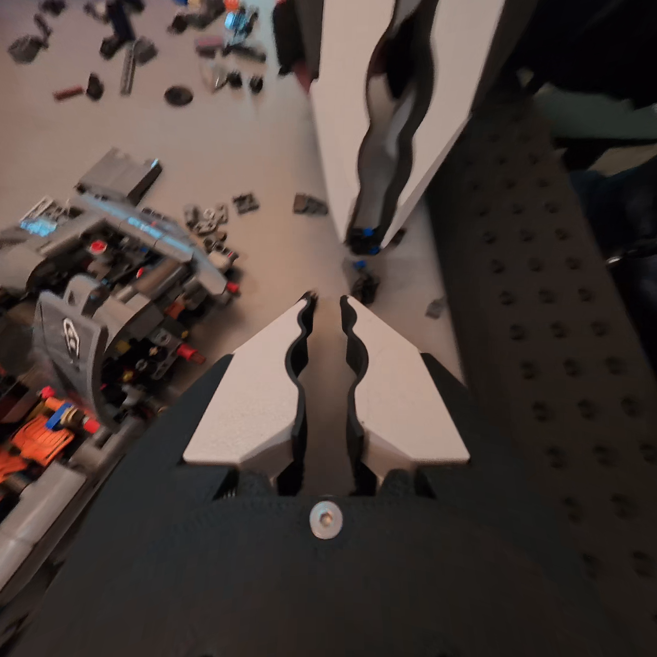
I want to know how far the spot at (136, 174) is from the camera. The depth is 20.3 cm.
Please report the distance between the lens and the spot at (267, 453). Close to 6.6 cm.
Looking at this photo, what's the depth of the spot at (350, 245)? It's 14.6 cm away.
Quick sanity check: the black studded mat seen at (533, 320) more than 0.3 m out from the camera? no
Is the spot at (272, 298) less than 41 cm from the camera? yes
